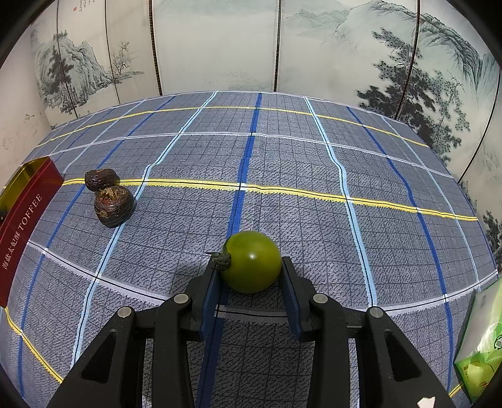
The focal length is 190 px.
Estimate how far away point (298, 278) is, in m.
0.091
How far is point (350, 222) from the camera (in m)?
0.151
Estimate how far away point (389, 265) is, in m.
0.123
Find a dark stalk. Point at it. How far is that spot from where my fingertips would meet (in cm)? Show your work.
Where the fingertips would meet: at (250, 266), depth ≈ 12.9 cm
Dark stalk: at (223, 260), depth ≈ 10.0 cm
Ahead = object depth − fingertip depth = 10.0 − 12.9 = -2.9 cm
Right of the fingertips ≈ -1.5 cm
Down from the fingertips ≈ -1.1 cm
Straight-line distance = √(ahead² + right² + down²) = √((-2.9)² + (-1.5)² + (-1.1)²) = 3.4 cm
